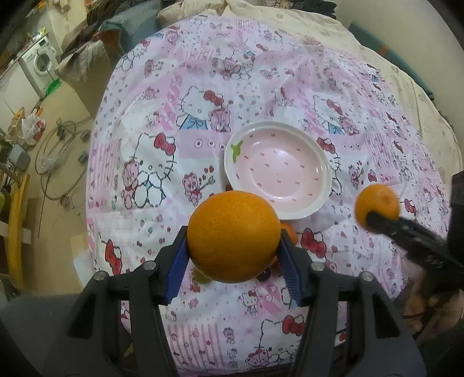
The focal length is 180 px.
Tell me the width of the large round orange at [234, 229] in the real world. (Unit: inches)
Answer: Looks like 2.2 in.
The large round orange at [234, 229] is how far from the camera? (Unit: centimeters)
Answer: Roughly 9.0 cm from the viewpoint.
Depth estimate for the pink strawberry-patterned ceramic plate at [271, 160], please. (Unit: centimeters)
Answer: The depth is 32.7 cm.
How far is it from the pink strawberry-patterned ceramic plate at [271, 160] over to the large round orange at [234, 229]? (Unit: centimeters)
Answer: Just about 25.8 cm.
